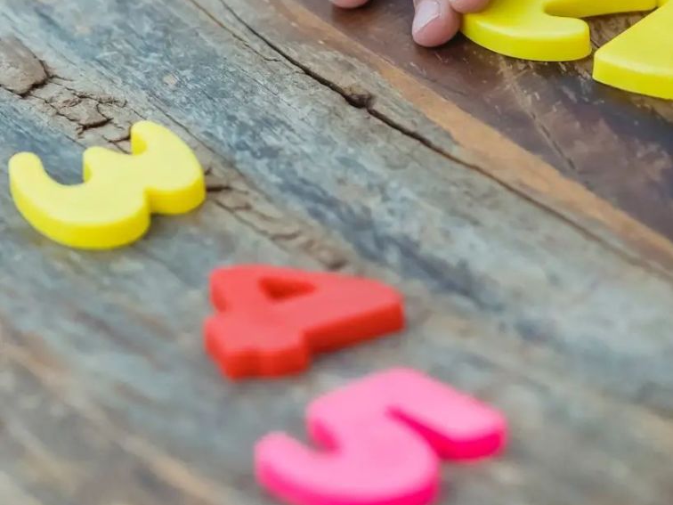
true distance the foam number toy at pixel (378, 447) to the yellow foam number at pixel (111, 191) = 97 mm
